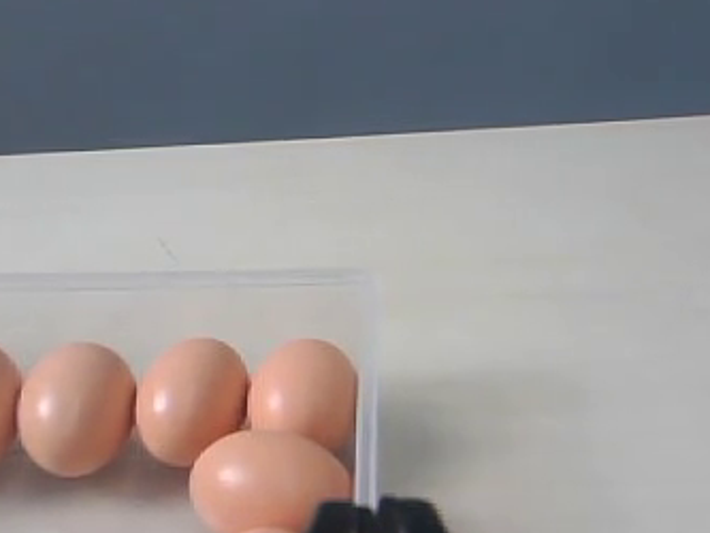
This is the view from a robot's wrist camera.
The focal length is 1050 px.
Depth of the spot at pixel (397, 150) from the viewer?
1: 110.4 in
2: 51.4 in
3: 23.9 in
4: 237.1 in
3
Tell me which of the spot at pixel (664, 184) and the spot at pixel (517, 478) sits nearer to the lens.
1: the spot at pixel (664, 184)
2: the spot at pixel (517, 478)
2
Is it the case that the spot at pixel (670, 342) is closer to the camera than the spot at pixel (327, 165)?
1: No
2: Yes
2
Which is closer to where the photo was taken from, the spot at pixel (625, 52) or the spot at pixel (591, 214)?
1: the spot at pixel (625, 52)
2: the spot at pixel (591, 214)
2
